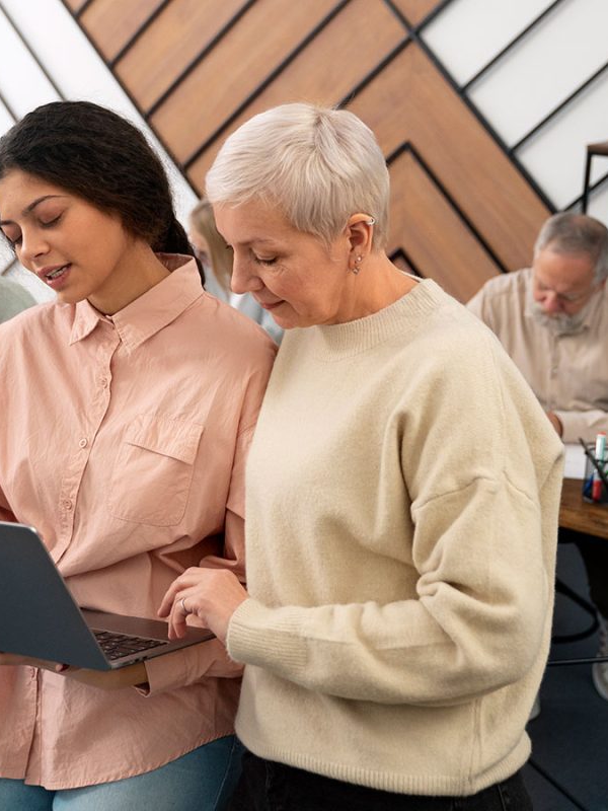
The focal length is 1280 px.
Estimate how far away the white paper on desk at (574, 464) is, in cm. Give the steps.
Opposite edges: (575, 444), (574, 480)
Real span ≈ 8.2 cm
Span in the image = sqrt((575 - 574)^2 + (480 - 444)^2) = 36 px
Distance from the camera = focal length * real span / span in the image = 1280 * 8.2 / 36 = 291.6 cm
